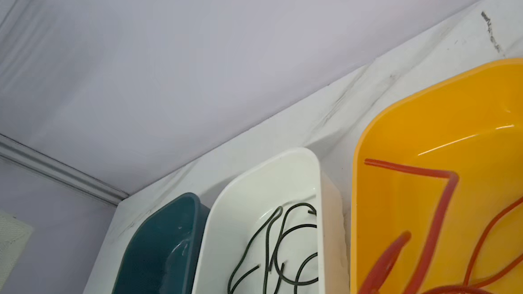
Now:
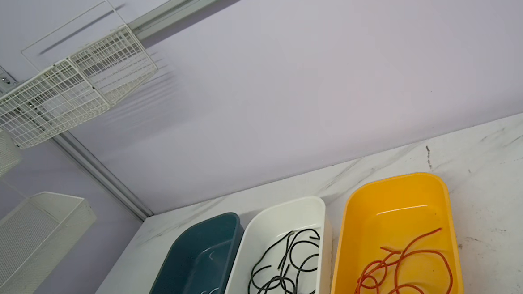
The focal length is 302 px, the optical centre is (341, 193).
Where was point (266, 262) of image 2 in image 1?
[250, 264]
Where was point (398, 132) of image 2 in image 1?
[426, 1]
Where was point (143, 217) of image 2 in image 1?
[116, 202]
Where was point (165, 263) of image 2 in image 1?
[118, 282]
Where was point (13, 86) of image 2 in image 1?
out of view
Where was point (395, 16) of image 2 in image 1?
out of view
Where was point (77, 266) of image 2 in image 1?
[45, 283]
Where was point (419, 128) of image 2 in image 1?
out of view
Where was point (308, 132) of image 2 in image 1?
[278, 38]
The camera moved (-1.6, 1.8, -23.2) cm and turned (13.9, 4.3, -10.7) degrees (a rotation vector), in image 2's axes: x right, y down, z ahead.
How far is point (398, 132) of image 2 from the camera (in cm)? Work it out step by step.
Match in image 1: (426, 1)
Lens distortion: small, but non-square pixels can throw off triangulation
Depth ≈ 67.3 cm
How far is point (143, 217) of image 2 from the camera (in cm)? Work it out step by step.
Match in image 1: (116, 202)
Lens distortion: small
With the camera's turn undone = (116, 202) rotated by (-13.9, -4.3, 10.7) degrees = (69, 231)
Shift in x = 69 − 143 = -74 px
Pixels from centre = 69 − 341 = -272 px
Depth = (focal length × move right − pixels from centre × move ahead) / shift = (302 × (-1.6) − (-272) × (-23.2)) / (-74) = (-483.2 − 6310.4) / (-74) = -6793.6 / (-74) = 91.8 cm
